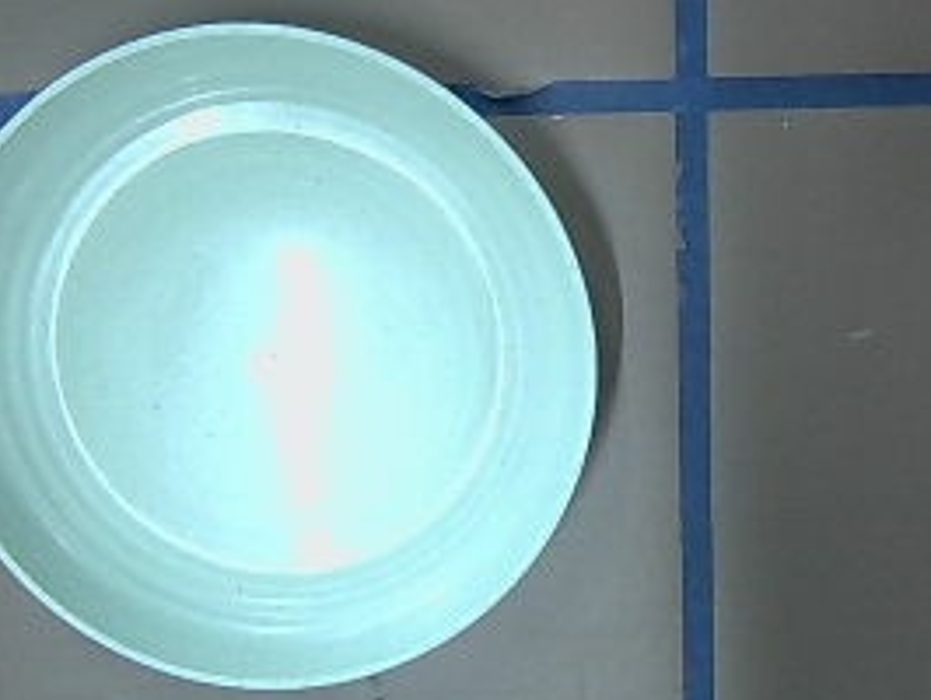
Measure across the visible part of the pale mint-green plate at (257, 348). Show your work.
True span ≈ 19.7 cm
Edges: (259, 26), (259, 684)
Span in the image = 684 - 26 = 658 px
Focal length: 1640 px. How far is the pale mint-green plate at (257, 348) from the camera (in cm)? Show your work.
Distance from the camera = focal length · true span / span in the image = 1640 · 19.7 / 658 = 49.1 cm
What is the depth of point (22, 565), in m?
0.49
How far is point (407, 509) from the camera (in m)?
0.50
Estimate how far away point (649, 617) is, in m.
0.52
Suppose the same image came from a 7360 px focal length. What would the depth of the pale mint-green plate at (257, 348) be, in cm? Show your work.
Distance from the camera = focal length · true span / span in the image = 7360 · 19.7 / 658 = 220.4 cm
